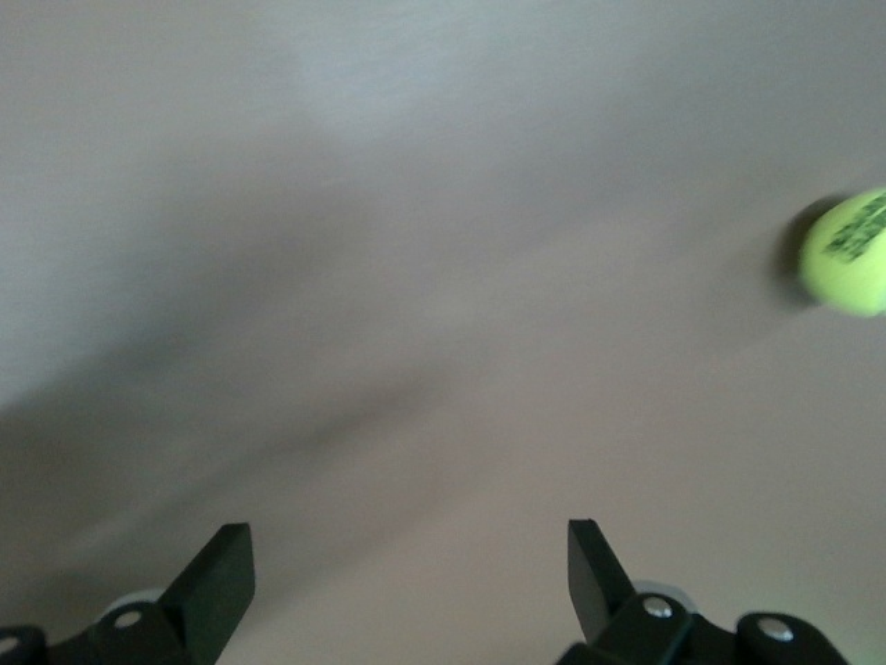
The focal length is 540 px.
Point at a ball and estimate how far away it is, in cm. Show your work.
Pixel: (845, 245)
Endpoints: (842, 202), (842, 311)
Apparent size = 311 − 202 = 109 px
True size ≈ 6.1 cm
Distance from the camera = focal length × true size / apparent size = 540 × 6.1 / 109 = 30.2 cm
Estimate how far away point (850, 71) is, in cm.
29.0
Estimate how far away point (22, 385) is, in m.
0.27
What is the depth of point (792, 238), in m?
0.32
